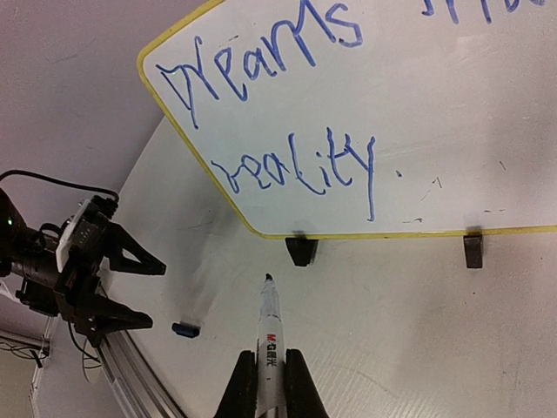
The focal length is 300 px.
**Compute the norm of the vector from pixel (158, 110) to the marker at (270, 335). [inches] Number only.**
28.0

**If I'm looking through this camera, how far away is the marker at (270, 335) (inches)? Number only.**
4.1

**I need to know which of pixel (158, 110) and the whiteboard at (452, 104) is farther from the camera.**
pixel (158, 110)

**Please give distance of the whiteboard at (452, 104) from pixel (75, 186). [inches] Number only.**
28.1

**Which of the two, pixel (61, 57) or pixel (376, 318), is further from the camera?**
pixel (61, 57)

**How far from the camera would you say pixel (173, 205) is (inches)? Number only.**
18.8

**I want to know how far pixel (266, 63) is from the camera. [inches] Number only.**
6.7

